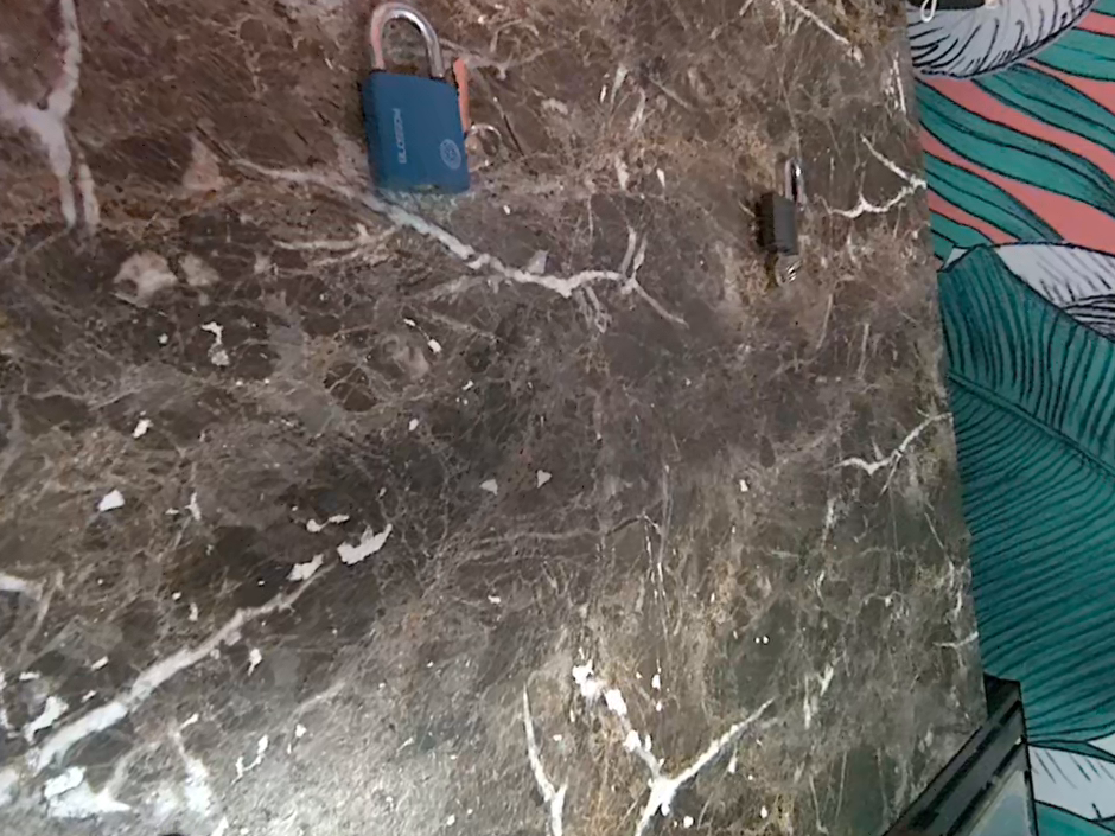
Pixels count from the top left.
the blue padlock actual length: 7.1 centimeters.
